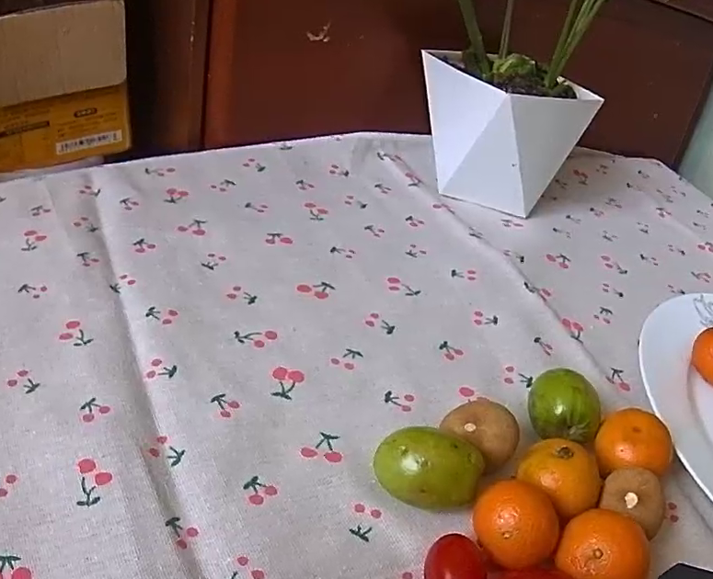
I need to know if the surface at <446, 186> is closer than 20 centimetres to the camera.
Nope.
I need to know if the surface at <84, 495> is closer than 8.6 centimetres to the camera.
Nope.
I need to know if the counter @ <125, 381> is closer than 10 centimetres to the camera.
Nope.
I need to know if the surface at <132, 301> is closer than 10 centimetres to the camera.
Nope.
